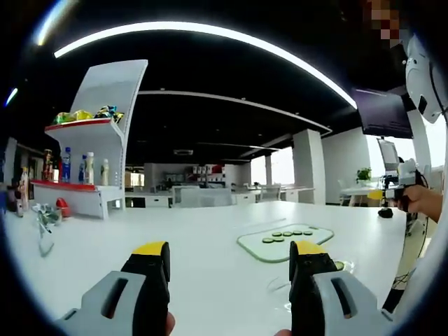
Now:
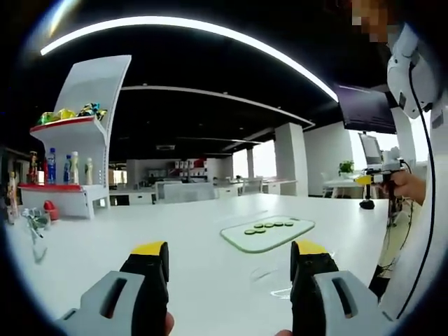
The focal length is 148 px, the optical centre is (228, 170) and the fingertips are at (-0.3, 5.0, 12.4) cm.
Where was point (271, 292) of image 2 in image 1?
[287, 304]
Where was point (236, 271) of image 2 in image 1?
[252, 281]
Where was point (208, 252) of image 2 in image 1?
[223, 259]
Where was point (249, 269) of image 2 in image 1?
[265, 279]
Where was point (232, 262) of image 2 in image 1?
[248, 271]
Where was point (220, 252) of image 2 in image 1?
[235, 259]
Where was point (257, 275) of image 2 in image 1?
[275, 286]
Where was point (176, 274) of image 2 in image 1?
[187, 279]
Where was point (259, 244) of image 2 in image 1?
[277, 253]
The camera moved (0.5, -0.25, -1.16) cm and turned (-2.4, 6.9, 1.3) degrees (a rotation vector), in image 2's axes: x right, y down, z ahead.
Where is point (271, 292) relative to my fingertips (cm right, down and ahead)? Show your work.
In image 1: (287, 304)
Lens distortion: too large to triangulate
Depth ≈ 16.0 cm
Right of the camera ≈ 6.6 cm
Down from the camera ≈ 18.4 cm
From the fingertips = (right, down, depth) - fingertips = (6.6, 18.4, 16.0) - (-0.3, 5.0, 12.4) = (6.9, 13.4, 3.6) cm
Between the fingers? no
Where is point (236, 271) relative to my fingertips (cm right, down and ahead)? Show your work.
In image 1: (252, 281)
Lens distortion: too large to triangulate
Depth ≈ 23.1 cm
Right of the camera ≈ 1.6 cm
Down from the camera ≈ 19.1 cm
From the fingertips = (right, down, depth) - fingertips = (1.6, 19.1, 23.1) - (-0.3, 5.0, 12.4) = (1.9, 14.1, 10.7) cm
Between the fingers? no
